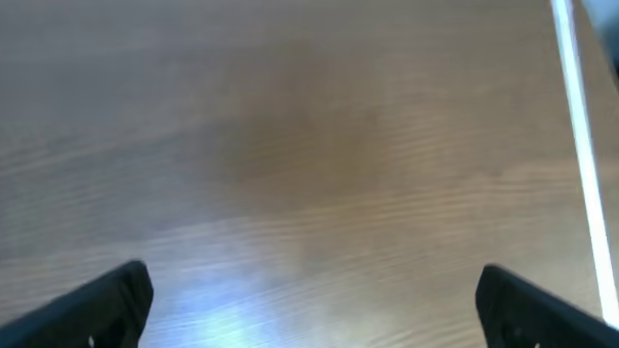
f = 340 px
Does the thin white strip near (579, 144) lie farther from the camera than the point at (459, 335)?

yes

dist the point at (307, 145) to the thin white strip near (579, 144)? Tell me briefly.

Around 407 mm.

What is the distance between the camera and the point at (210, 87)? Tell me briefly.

Maybe 415 mm.

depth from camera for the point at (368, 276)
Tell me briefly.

It's roughly 393 mm from the lens.

